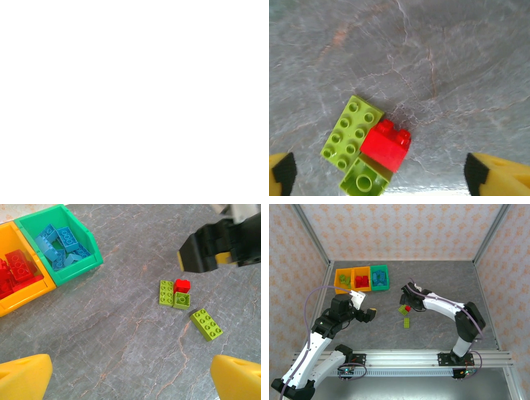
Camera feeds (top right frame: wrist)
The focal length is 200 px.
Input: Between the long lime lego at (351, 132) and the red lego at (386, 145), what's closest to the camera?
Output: the red lego
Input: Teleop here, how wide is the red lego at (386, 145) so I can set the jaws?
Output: around 0.03 m
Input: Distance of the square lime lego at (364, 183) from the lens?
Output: around 0.16 m
